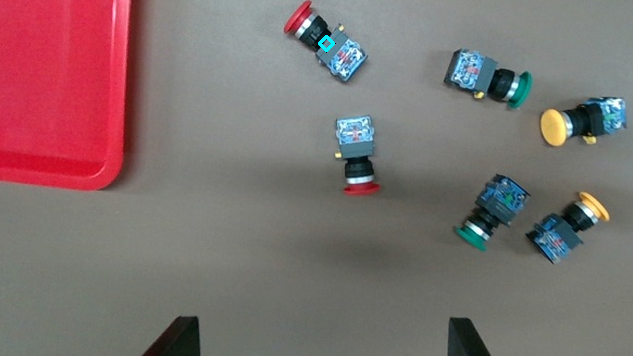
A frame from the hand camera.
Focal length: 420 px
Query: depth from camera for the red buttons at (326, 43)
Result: ~15.4 inches.
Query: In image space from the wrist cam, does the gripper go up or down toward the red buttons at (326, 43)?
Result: Up.
